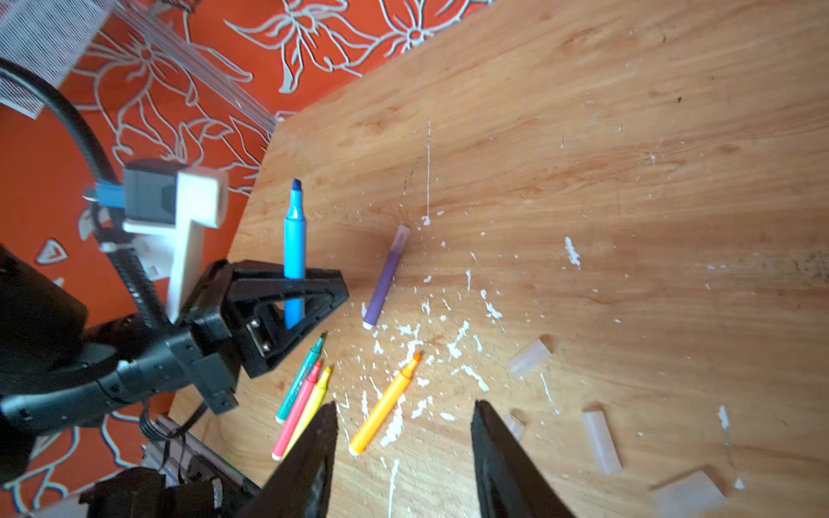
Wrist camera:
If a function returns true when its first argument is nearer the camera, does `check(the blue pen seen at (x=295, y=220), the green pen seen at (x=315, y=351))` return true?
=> yes
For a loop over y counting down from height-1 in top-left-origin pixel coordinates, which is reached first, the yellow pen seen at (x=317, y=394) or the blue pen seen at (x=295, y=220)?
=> the yellow pen
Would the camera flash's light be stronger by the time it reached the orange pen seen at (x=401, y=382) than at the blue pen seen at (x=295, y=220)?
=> no
